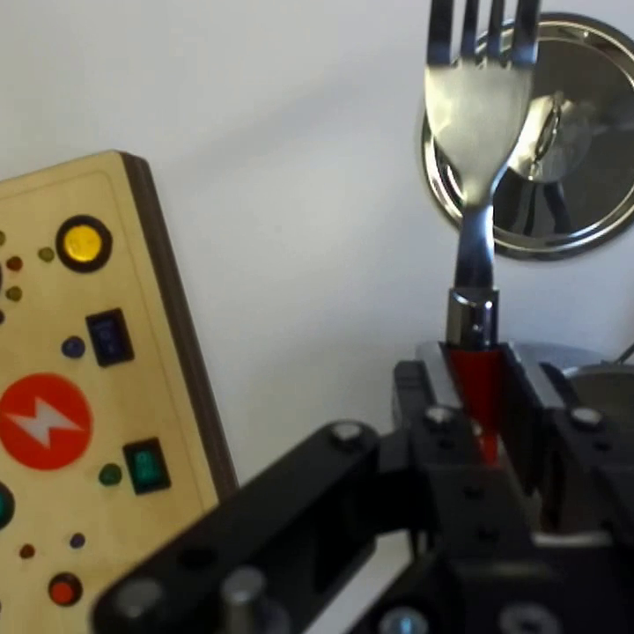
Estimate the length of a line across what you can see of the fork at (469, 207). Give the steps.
True span ≈ 7.4 cm
Edges: (458, 348), (482, 51)
Apparent span = √((482 - 458)² + (348 - 51)²) = 298 px
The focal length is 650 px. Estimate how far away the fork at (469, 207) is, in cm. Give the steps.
Distance = focal length · true span / apparent span = 650 · 7.4 / 298 = 16.1 cm
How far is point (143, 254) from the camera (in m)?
0.261
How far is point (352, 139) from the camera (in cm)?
27.7
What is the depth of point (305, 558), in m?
0.105
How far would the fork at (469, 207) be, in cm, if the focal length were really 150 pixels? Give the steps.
Distance = focal length · true span / apparent span = 150 · 7.4 / 298 = 3.7 cm
